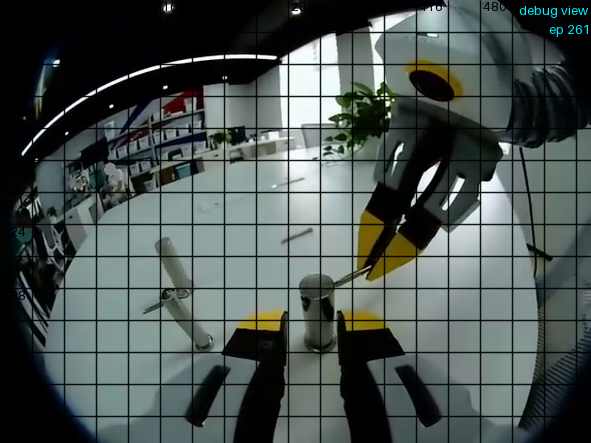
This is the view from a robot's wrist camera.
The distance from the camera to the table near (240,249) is 25 cm.
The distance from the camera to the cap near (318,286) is 10 cm.
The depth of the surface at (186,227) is 33 cm.
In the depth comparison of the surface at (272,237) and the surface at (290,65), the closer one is the surface at (272,237).
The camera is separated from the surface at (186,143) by 392 cm.
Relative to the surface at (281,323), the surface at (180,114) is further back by 352 cm.
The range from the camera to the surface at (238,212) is 37 cm.
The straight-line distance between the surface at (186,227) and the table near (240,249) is 16 cm.
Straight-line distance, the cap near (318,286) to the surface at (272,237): 18 cm.
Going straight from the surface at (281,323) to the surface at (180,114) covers 560 cm.
